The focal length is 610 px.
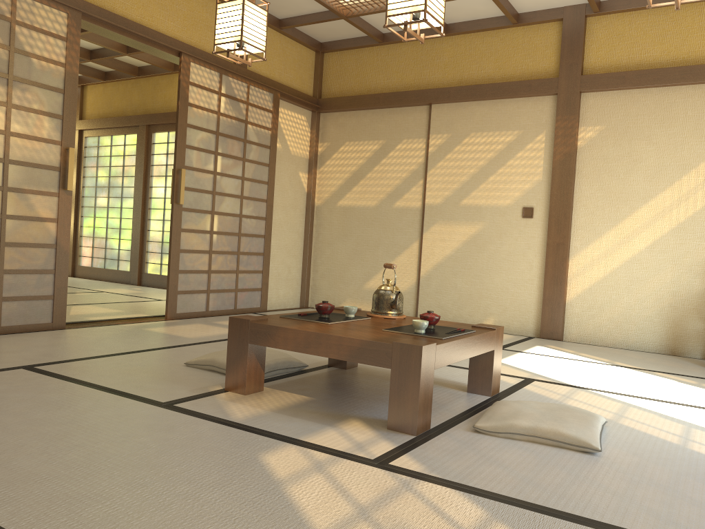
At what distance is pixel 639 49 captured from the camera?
522cm

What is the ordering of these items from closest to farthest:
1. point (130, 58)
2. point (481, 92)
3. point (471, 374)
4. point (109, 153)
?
point (471, 374), point (481, 92), point (130, 58), point (109, 153)

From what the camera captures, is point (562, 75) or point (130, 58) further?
point (130, 58)

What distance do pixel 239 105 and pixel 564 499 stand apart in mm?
4841

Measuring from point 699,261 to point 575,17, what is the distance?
2.37m

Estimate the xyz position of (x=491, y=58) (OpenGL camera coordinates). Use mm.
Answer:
(1341, 1993, -5901)

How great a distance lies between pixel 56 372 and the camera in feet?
9.92

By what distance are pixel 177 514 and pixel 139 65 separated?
8.06 metres

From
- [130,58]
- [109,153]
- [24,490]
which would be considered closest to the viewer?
[24,490]

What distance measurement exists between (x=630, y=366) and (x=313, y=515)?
342 cm

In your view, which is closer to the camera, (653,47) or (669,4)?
(669,4)

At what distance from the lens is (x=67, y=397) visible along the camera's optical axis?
8.46 ft

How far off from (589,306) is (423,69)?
9.42 ft

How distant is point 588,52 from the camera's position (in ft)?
17.8

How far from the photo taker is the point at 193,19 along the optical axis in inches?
211

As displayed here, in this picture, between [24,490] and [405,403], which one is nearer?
[24,490]

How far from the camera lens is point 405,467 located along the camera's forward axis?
2.01 m

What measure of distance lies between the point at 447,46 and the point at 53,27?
3.63m

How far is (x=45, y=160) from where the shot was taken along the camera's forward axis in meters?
4.19

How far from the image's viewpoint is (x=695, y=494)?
1925mm

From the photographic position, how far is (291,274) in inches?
268

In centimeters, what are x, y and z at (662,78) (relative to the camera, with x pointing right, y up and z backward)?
(257, 154, -506)

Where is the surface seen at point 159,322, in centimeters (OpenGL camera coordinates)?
(-159, -47, -501)
